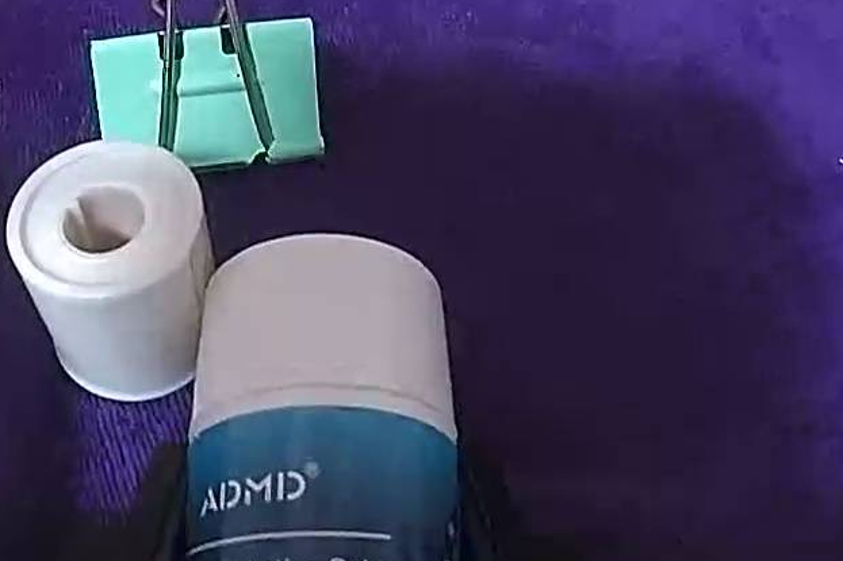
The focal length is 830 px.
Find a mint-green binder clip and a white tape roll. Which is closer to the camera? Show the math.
Mint-green binder clip: pixel (210, 87), depth ≈ 14.7 cm
White tape roll: pixel (108, 276), depth ≈ 10.9 cm
Compare the depths: 10.9 < 14.7
Closer: white tape roll
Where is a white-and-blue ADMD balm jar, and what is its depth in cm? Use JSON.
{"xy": [318, 540], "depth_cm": 8.7}
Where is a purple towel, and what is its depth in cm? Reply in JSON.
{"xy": [609, 202], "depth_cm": 15.8}
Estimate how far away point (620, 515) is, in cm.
12.6
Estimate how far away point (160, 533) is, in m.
0.095
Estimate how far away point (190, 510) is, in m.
0.098
